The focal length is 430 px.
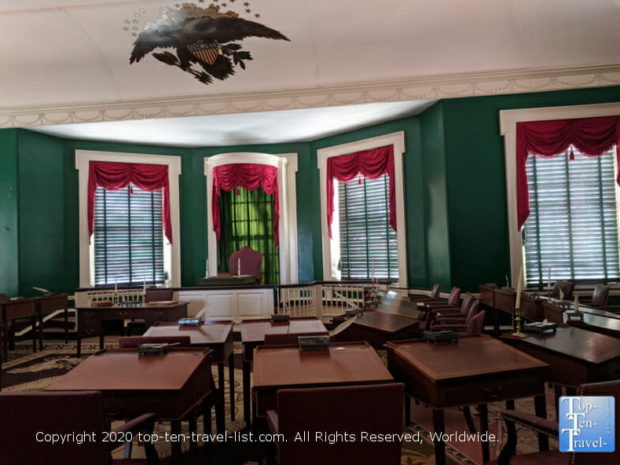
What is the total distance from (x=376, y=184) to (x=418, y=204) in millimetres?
1034

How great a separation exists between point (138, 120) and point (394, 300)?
561 centimetres

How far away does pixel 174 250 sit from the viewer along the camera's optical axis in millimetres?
9592

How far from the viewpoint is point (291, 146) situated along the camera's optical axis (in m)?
9.61

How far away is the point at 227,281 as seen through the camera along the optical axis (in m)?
7.68

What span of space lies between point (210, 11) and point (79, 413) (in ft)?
19.5

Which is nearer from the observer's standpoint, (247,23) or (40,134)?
(247,23)

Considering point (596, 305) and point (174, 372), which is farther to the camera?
point (596, 305)

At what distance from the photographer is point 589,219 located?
22.3ft

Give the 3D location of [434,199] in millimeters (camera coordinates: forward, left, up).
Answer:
(7446, -2131, 560)

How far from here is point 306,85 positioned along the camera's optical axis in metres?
7.48

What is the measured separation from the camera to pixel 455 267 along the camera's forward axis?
273 inches

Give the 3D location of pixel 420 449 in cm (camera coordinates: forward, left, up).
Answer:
(305, -78, -152)

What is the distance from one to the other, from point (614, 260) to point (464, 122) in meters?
3.13

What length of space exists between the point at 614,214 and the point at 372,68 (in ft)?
14.5

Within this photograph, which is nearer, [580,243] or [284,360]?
[284,360]

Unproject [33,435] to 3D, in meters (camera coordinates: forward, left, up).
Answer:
(1.73, 1.10, -0.81)

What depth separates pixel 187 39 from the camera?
263 inches

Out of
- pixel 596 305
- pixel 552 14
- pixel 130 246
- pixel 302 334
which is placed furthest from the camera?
pixel 130 246

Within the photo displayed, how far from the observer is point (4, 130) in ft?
26.0

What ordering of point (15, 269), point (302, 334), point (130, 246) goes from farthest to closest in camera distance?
point (130, 246) > point (15, 269) > point (302, 334)

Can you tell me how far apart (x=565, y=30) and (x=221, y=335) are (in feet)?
21.2

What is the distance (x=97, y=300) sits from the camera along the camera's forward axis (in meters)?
8.44
